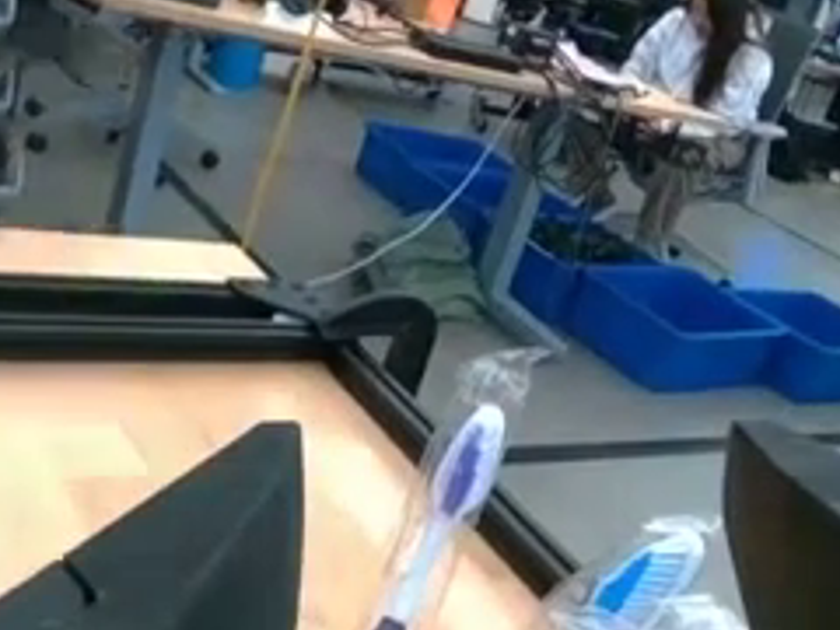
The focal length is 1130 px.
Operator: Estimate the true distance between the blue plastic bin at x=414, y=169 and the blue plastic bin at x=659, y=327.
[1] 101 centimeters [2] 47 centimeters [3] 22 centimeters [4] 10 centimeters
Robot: 1
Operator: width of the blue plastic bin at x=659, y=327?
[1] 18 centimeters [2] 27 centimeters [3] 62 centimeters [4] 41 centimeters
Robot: 3
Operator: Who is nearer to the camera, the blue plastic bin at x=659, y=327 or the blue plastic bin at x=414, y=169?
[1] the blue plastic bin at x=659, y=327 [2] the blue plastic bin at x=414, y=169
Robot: 1
